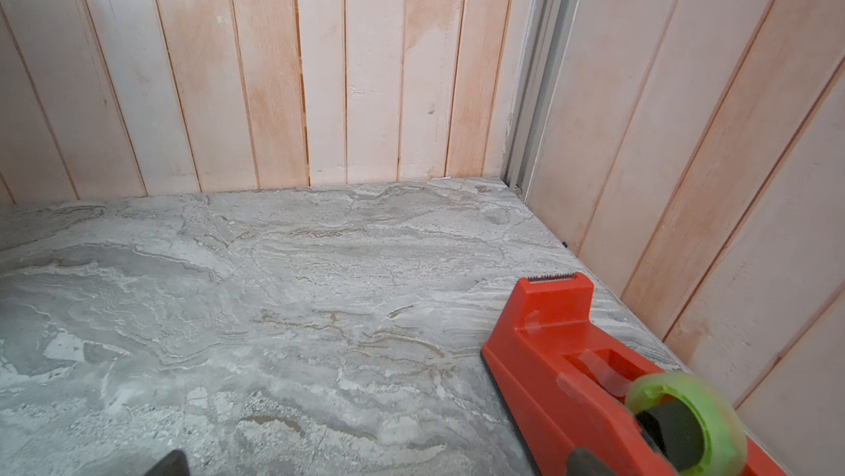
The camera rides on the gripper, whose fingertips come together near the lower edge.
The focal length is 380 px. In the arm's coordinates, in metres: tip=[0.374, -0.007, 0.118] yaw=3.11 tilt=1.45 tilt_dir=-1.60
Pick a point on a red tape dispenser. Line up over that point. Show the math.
Red tape dispenser: at (621, 421)
Spot straight below the gripper: below the picture
Gap right in the picture: about 0.100 m
Gap up in the picture: about 0.040 m
Picture right, in the arm's axes = (cos(yaw), sin(yaw)) = (cos(3.11), sin(3.11)) = (-1.000, 0.032)
Picture up, in the arm's axes = (-sin(yaw), cos(yaw)) = (-0.032, -1.000)
Move = gap right * picture right + gap up * picture up = 0.100 * (-1.000, 0.032) + 0.040 * (-0.032, -1.000) = (-0.101, -0.037) m
Target = tip + move = (0.374, -0.007) + (-0.101, -0.037) = (0.273, -0.044) m
Length of the move = sqrt((-0.101)^2 + (-0.037)^2) = 0.108 m
Lined up already (within 0.02 m)? 0.108 >= 0.02, so no
